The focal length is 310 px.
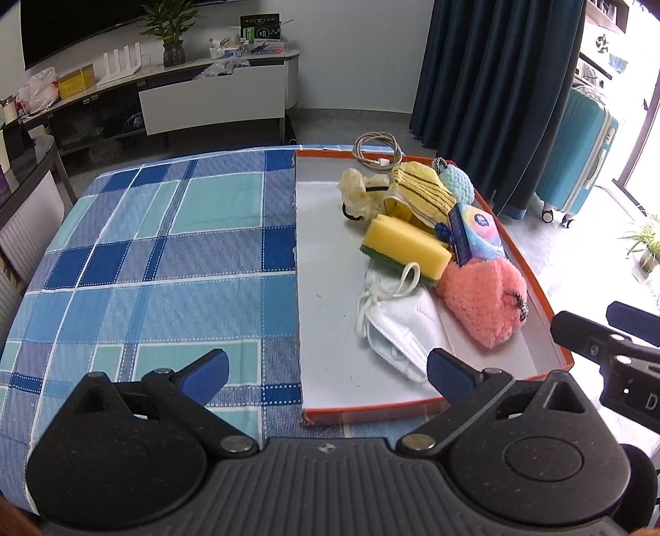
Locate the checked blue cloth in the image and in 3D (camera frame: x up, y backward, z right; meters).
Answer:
(144, 247), at (0.040, -0.315, -0.217)

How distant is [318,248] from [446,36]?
4.871 feet

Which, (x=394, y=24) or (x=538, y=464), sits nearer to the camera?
(x=538, y=464)

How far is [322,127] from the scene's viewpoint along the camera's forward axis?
1.518 metres

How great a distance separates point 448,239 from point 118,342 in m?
0.332

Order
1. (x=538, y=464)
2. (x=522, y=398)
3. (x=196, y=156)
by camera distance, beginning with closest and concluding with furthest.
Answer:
(x=538, y=464) < (x=522, y=398) < (x=196, y=156)

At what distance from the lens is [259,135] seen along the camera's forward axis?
1387 millimetres

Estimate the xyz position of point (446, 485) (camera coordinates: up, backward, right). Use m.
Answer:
(-0.038, -0.045, 0.022)

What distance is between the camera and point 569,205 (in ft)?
3.408

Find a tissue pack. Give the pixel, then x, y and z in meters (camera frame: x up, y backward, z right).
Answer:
(474, 235), at (0.044, -0.272, 0.140)

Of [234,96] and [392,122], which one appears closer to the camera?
[234,96]

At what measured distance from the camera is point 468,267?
25.2 cm

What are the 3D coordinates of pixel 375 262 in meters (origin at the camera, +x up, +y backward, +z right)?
(0.015, -0.252, 0.038)

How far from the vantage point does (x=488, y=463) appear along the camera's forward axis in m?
0.049

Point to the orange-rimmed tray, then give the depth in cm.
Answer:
(330, 309), 27.5 cm

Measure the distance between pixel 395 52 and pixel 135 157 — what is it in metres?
1.485

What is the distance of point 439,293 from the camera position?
0.883ft

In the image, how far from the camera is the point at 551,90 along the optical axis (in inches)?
24.17

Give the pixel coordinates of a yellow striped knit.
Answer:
(420,191)

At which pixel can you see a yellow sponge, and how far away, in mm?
(406, 249), 230 mm

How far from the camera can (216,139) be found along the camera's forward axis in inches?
53.07

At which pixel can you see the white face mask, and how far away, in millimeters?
(404, 325), 223 millimeters

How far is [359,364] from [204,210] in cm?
27.0
